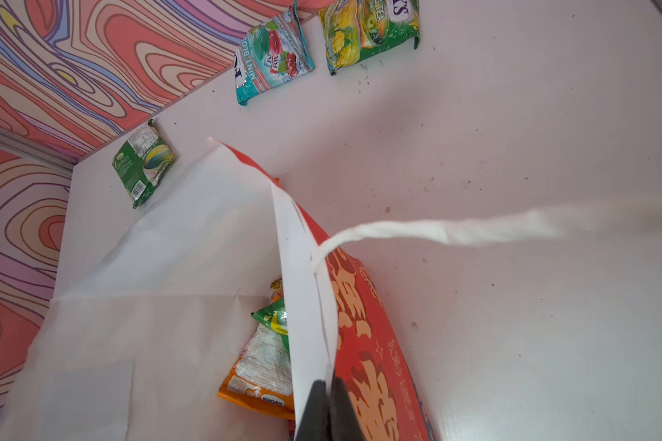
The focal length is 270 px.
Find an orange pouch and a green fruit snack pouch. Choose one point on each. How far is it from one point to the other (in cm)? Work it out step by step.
Orange pouch: pixel (257, 383), depth ≈ 24.8 cm
Green fruit snack pouch: pixel (273, 59), depth ≈ 46.2 cm
Gap in the image plane ≈ 41.5 cm
Depth gap = 46.2 − 24.8 = 21.4 cm
Distance = √(gap in the image plane² + depth gap²) = √(41.5² + 21.4²) = 46.7 cm
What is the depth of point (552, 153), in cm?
29.2
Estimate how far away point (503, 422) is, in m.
0.26
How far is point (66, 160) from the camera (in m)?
0.76
